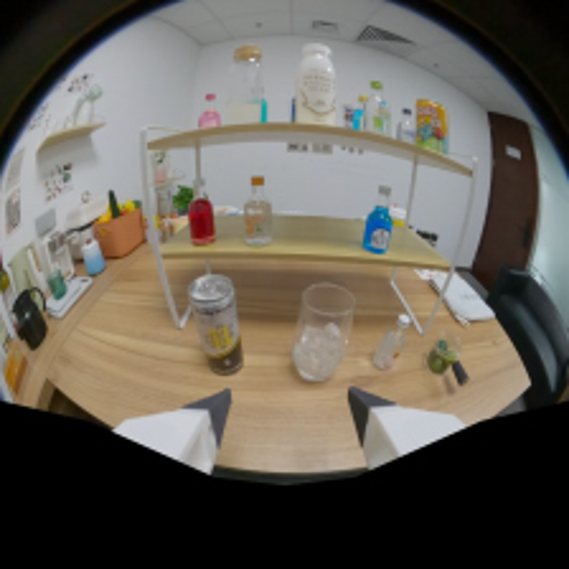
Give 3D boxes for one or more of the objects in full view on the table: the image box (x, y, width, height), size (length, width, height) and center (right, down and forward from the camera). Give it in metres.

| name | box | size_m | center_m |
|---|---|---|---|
| glass cup with ice | [292, 282, 64, 99] | [0.068, 0.066, 0.134] | [0.047, 0.075, 0.285] |

